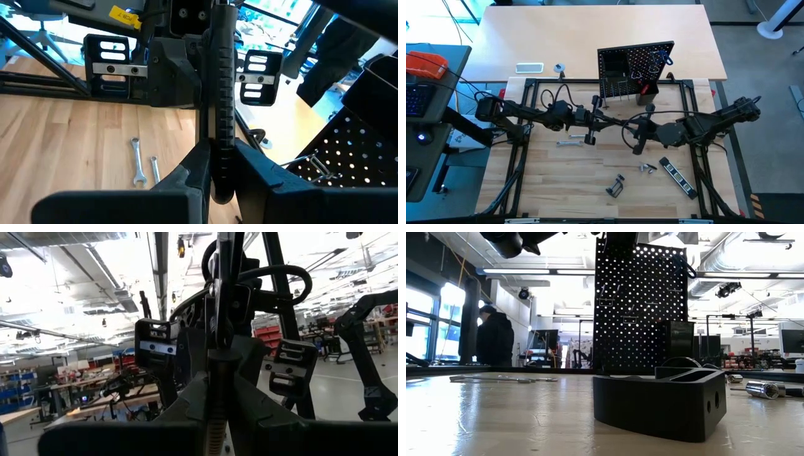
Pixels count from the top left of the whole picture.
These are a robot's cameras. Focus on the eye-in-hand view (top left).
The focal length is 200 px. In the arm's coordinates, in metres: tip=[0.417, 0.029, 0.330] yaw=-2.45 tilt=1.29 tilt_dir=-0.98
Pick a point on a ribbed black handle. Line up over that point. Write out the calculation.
Ribbed black handle: pixel (223, 134)
Where the gripper would land: (222, 147)
Gap right in the image ~ -0.005 m
Gap up in the image ~ -0.006 m (measured parallel to the ground, though from here the point appears above the landing spot)
Image right, in the arm's axes = (cos(yaw), sin(yaw)) = (cos(-2.45), sin(-2.45)) = (-0.770, -0.638)
Image up, in the arm's axes = (-sin(yaw), cos(yaw)) = (0.638, -0.770)
Move = gap right * image right + gap up * image up = -0.005 * (-0.770, -0.638) + (-0.006) * (0.638, -0.770) = (0.000, 0.008) m
Goal = tip + move = (0.417, 0.029) + (0.000, 0.008) = (0.417, 0.037) m
Distance to move = sqrt(0.000**2 + 0.008**2) = 0.008 m
Lined up before moving (within 0.02 m)? 0.008 < 0.02, so yes
